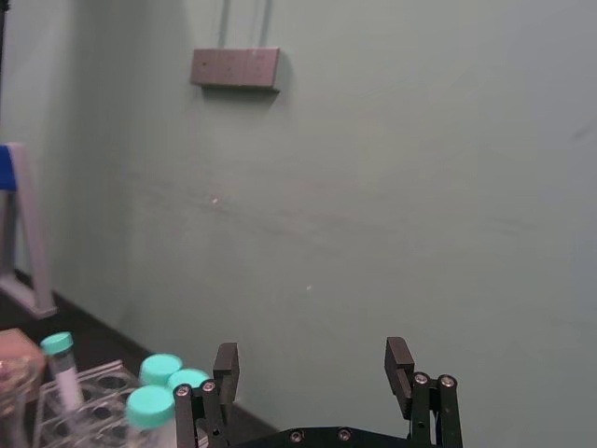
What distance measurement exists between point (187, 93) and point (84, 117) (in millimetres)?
496

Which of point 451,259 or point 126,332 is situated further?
point 126,332

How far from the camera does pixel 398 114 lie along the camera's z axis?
0.712 metres

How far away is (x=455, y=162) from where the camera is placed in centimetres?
66.2

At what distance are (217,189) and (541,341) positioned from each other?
2.504 feet

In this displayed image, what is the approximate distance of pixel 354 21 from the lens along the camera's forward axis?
29.59 inches

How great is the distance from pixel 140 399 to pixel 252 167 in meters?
0.680

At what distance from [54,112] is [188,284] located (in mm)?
889

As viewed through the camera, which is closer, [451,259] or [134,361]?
[134,361]

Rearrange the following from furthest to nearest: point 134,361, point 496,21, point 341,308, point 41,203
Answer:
point 41,203
point 341,308
point 496,21
point 134,361

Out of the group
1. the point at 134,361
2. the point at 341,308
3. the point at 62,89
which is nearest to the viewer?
the point at 134,361

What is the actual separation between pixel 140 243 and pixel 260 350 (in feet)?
1.685

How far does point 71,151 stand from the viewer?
129.6 centimetres

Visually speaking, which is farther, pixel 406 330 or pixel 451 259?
pixel 406 330

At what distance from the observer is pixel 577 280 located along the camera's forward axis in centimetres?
57.4

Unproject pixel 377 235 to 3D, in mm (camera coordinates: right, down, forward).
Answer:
(163, 21, 745)

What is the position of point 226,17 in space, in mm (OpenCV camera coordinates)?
(-178, -524, 919)

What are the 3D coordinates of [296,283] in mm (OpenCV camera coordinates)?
(-2, 134, 850)

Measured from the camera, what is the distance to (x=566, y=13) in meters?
0.574

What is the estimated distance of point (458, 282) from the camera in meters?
0.669

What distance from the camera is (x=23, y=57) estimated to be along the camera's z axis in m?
1.441

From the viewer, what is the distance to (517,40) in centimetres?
60.8

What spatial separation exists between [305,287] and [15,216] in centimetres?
56.5
